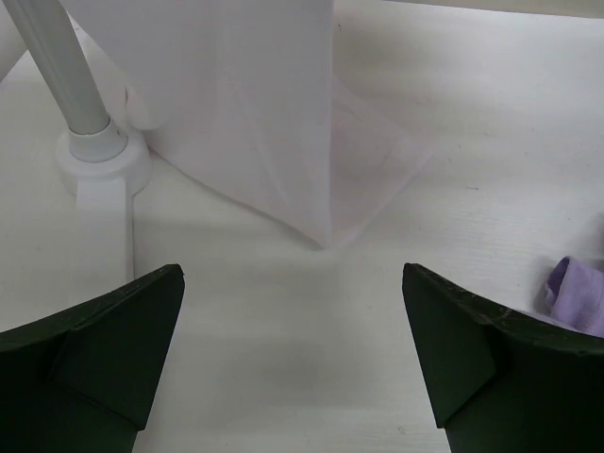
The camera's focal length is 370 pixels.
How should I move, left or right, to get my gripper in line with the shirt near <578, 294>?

Right

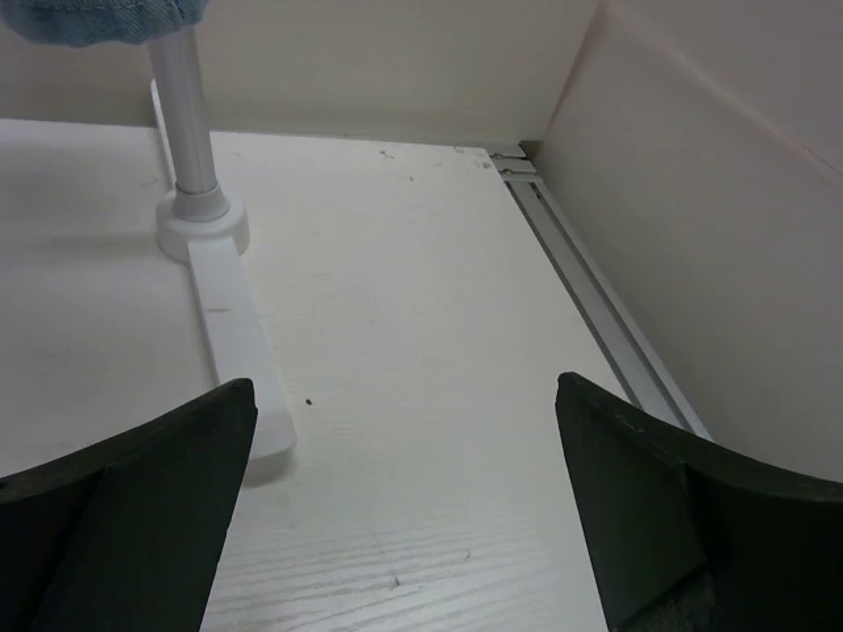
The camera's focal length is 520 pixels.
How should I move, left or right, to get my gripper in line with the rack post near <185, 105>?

Left

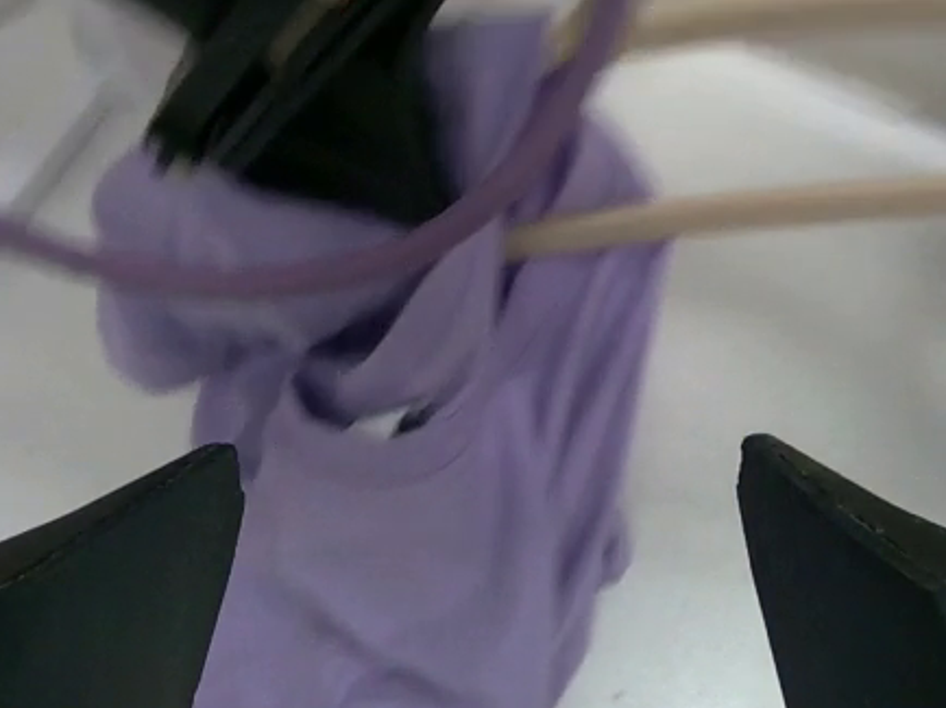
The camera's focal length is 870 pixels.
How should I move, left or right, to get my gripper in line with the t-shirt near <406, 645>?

Left

